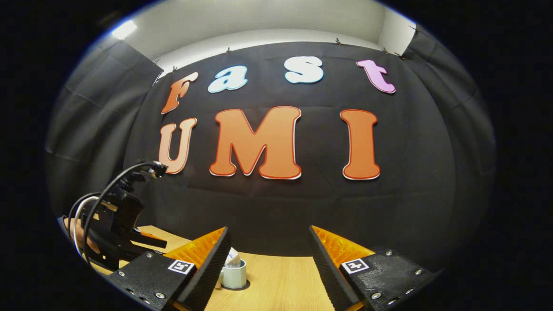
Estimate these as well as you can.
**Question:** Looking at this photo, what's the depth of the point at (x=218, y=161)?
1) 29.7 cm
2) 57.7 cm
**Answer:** 2

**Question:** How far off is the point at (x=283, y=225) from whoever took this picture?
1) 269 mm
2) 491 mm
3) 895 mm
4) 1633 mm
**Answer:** 2

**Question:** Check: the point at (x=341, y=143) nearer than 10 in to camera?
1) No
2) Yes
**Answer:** 1

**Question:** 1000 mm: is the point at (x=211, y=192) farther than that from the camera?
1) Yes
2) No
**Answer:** 2

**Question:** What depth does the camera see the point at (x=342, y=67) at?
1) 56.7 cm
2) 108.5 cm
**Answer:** 1

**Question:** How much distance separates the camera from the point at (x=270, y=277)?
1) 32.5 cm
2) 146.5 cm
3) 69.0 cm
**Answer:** 1

